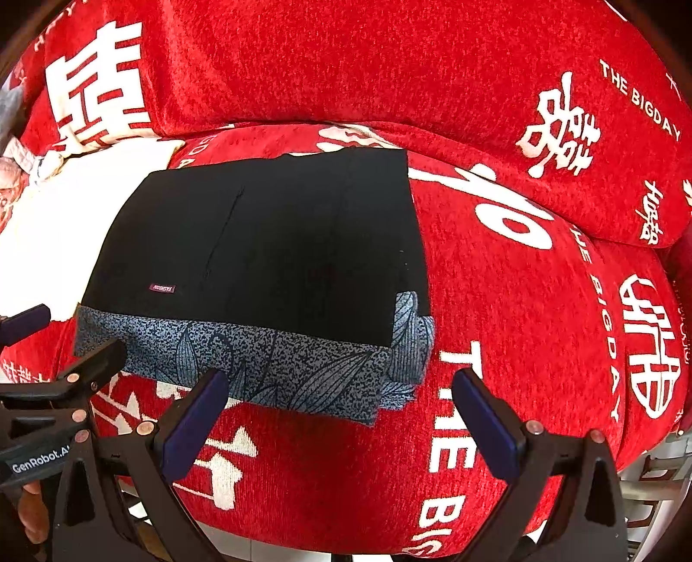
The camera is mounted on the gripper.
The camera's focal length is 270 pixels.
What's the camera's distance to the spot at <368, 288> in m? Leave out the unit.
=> 0.152
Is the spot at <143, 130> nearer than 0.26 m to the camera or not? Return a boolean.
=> False
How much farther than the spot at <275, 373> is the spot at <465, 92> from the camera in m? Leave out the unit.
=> 0.132
